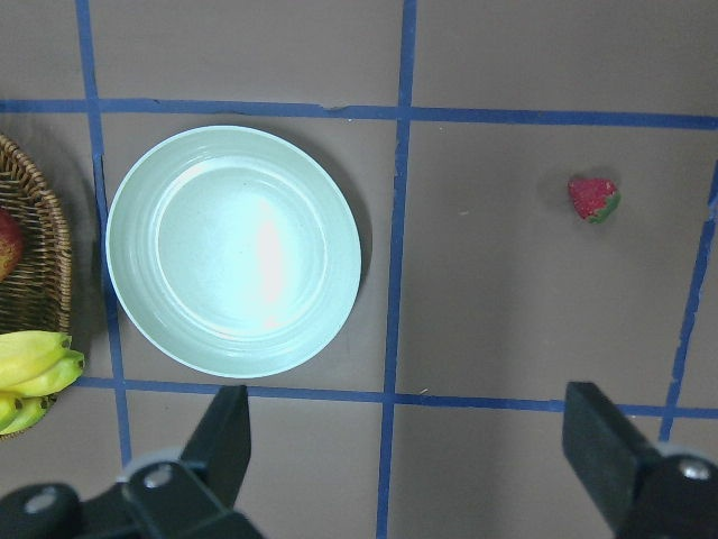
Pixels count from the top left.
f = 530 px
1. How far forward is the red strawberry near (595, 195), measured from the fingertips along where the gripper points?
about 9.0 inches
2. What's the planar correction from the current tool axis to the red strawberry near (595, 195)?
right: 5.7 inches, up: 1.7 inches
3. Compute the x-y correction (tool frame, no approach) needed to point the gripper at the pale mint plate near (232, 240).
left: 4.9 inches, up: 0.3 inches
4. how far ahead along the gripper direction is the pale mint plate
about 10.2 inches
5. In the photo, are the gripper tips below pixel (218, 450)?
no
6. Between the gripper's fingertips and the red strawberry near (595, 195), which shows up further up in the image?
the red strawberry near (595, 195)
